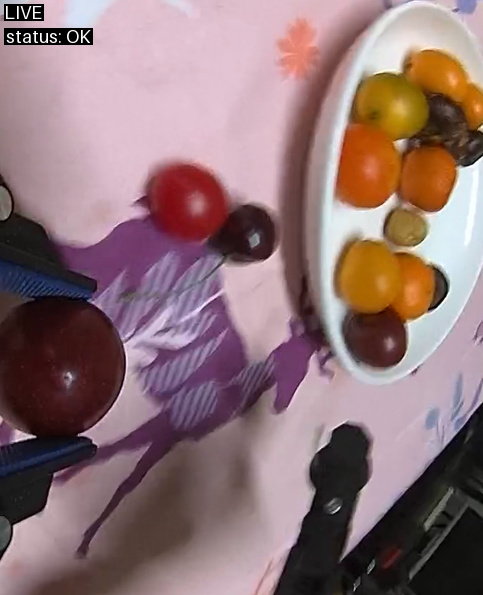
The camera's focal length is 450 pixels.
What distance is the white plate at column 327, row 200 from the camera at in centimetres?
18.5
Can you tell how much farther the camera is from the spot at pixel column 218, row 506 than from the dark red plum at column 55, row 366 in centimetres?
16.6
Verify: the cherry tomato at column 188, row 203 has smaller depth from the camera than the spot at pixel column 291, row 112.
Yes.
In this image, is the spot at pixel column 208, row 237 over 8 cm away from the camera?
Yes.
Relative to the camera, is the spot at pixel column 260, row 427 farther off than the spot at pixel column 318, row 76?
Yes.
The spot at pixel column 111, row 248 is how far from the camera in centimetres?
16.9
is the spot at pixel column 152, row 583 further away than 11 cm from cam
Yes.
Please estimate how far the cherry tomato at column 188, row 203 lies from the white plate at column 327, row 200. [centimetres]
6.1
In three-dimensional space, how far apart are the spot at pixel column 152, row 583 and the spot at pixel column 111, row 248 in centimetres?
22.6
